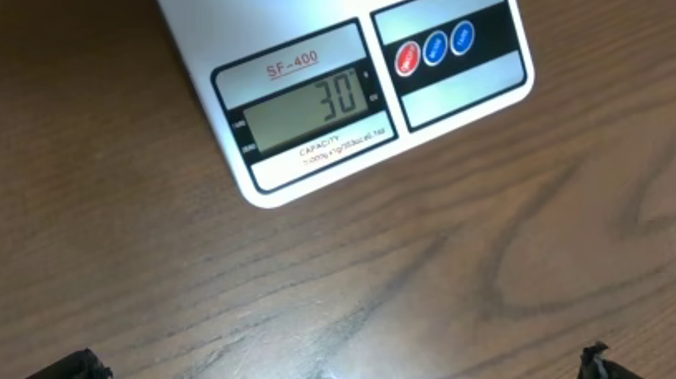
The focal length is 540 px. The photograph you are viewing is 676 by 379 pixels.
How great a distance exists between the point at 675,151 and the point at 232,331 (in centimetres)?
26.0

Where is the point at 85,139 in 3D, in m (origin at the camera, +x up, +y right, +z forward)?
(0.020, -0.104, 0.224)

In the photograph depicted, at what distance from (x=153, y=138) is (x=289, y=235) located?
0.238 feet

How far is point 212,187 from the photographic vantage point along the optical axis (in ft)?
0.779

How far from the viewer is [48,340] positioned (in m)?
0.222

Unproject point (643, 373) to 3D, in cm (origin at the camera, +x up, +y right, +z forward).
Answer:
(-10.4, 17.3, 29.7)

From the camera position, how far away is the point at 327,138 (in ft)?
0.763

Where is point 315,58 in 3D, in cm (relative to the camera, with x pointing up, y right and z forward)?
(5.5, -0.9, 22.7)

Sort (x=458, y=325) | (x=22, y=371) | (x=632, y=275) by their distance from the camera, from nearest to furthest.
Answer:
(x=22, y=371)
(x=458, y=325)
(x=632, y=275)

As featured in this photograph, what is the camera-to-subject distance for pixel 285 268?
0.807 feet

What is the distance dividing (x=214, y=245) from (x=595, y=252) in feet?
0.658

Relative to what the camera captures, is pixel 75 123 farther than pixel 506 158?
No

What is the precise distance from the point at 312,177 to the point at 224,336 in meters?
0.081

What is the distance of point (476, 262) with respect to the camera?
0.270 m

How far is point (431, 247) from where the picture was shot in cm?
26.4

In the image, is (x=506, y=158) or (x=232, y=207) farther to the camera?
(x=506, y=158)

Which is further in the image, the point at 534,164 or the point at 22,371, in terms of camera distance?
the point at 534,164

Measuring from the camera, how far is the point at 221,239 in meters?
0.239

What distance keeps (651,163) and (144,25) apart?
0.890 feet

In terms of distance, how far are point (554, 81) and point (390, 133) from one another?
10.3cm

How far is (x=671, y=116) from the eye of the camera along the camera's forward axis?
299mm

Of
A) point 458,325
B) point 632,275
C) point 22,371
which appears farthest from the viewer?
point 632,275

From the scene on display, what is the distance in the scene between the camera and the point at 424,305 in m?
0.263
